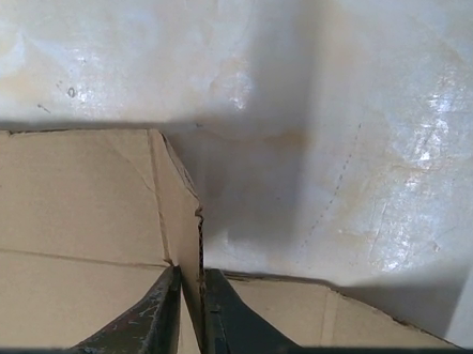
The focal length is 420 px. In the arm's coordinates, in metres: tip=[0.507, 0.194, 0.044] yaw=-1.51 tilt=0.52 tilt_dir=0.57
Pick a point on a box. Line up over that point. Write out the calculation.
Box: at (1, 239)
Spot straight below the gripper: (194, 264)
Offset right in the picture ≈ -0.099 m
Offset up in the picture ≈ -0.010 m (measured in the arm's xy plane; from this camera angle, the point appears above the landing spot)
Picture right, in the arm's axes = (cos(yaw), sin(yaw)) = (cos(-1.51), sin(-1.51)) = (0.061, -0.998)
Picture up, in the arm's axes = (-sin(yaw), cos(yaw)) = (0.998, 0.061)
Move = offset right × picture right + offset up × picture up = -0.099 × (0.061, -0.998) + (-0.010) × (0.998, 0.061) = (-0.016, 0.098) m
Target = tip + move = (0.507, 0.194) + (-0.016, 0.098) = (0.491, 0.292) m
Length of the move = √((-0.016)² + 0.098²) = 0.099 m
Lined up before the move (within 0.02 m)? 0.099 ≥ 0.02, so no
